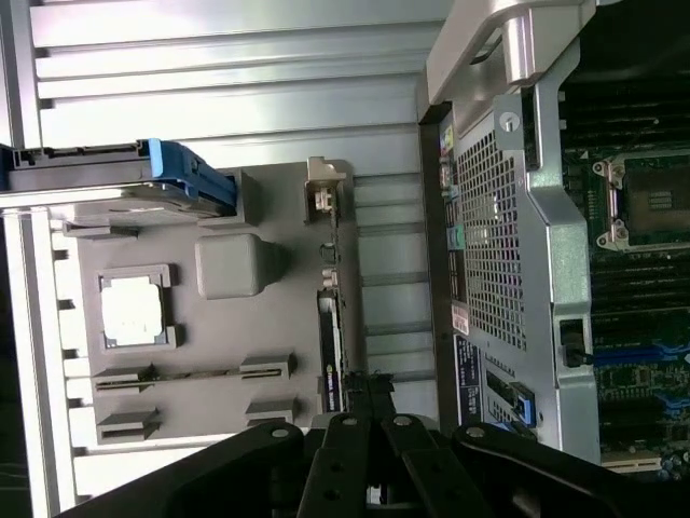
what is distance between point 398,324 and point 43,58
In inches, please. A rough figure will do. 14 inches
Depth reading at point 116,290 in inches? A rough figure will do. 12 inches
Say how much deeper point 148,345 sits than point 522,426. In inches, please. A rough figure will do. 4 inches
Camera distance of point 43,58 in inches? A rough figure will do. 13 inches
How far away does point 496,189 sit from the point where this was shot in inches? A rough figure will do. 9 inches
